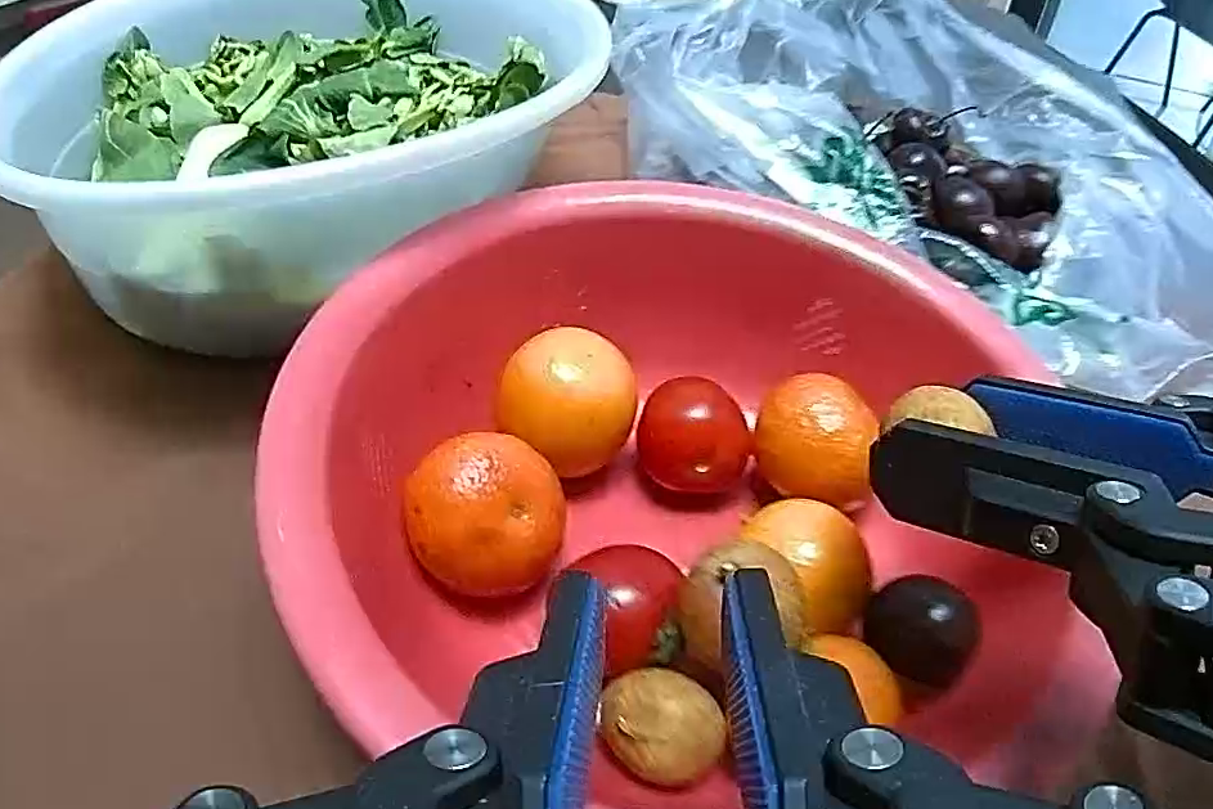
width of the small oval dark-red tomato near <695, 444>?
Answer:
31 mm
how far away is the translucent white plastic tub near <230, 264> from the small oval dark-red tomato near <695, 444>
Answer:
133 mm
